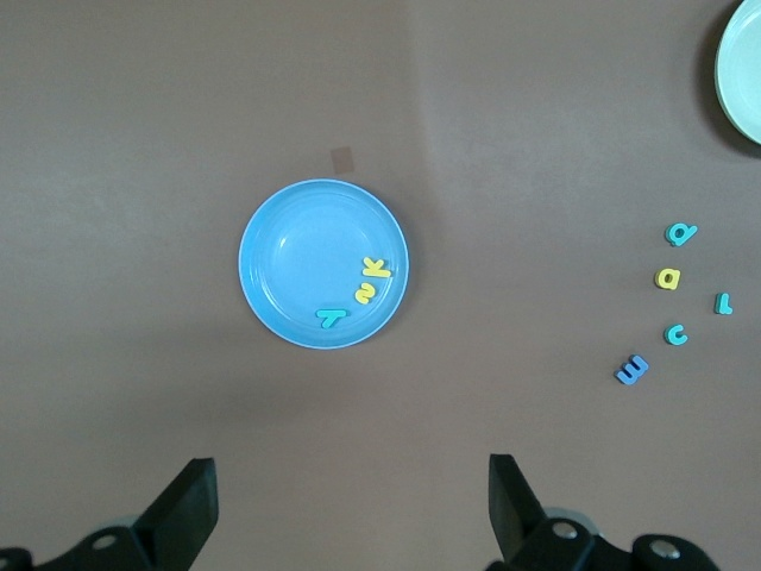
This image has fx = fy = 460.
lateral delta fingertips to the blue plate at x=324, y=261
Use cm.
Left by 6.3cm.

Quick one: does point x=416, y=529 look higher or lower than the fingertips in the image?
Lower.

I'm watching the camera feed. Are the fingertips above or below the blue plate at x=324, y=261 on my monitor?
Below.

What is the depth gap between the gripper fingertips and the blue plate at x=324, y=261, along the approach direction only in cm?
Approx. 39.7cm.

